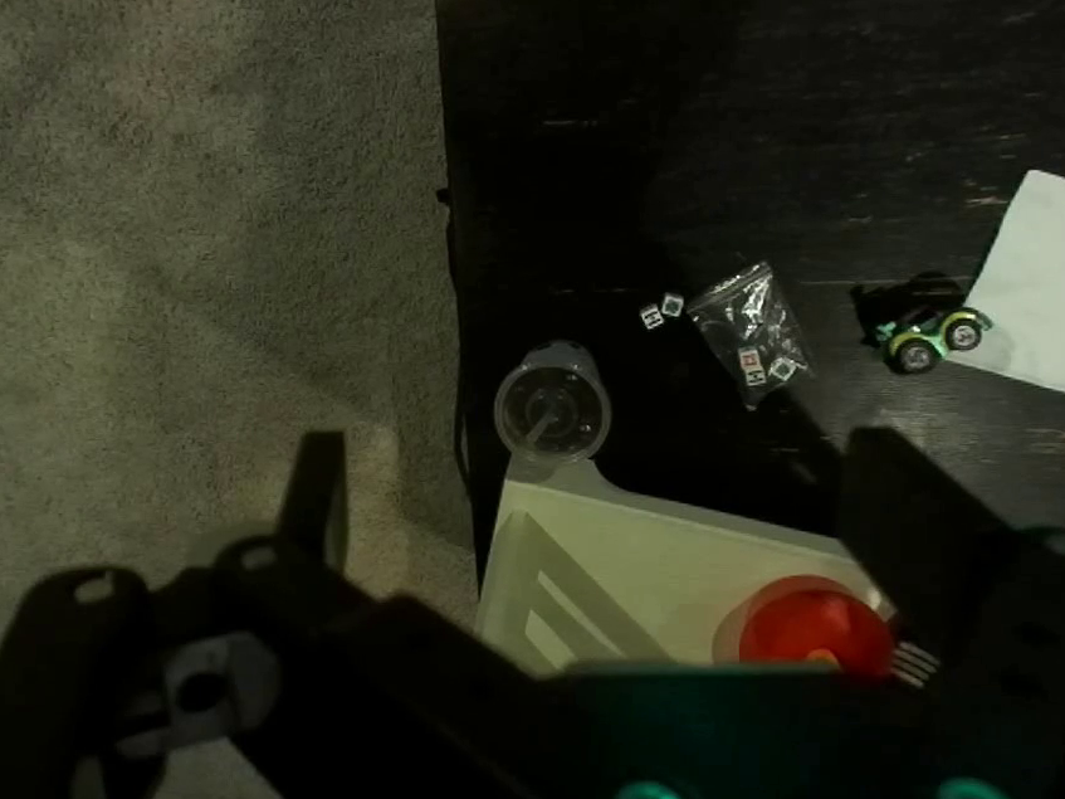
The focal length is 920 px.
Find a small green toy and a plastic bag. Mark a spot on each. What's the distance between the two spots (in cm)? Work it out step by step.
Small green toy: pixel (917, 337), depth ≈ 74.0 cm
Plastic bag: pixel (744, 318), depth ≈ 81.3 cm
Gap across the image ≈ 11.4 cm
Depth gap = 81.3 - 74.0 = 7.3 cm
Total distance = √(gap across the image² + depth gap²) = √(11.4² + 7.3²) = 13.5 cm
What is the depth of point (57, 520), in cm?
159.4
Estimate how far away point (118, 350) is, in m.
1.47
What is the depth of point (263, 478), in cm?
147.9
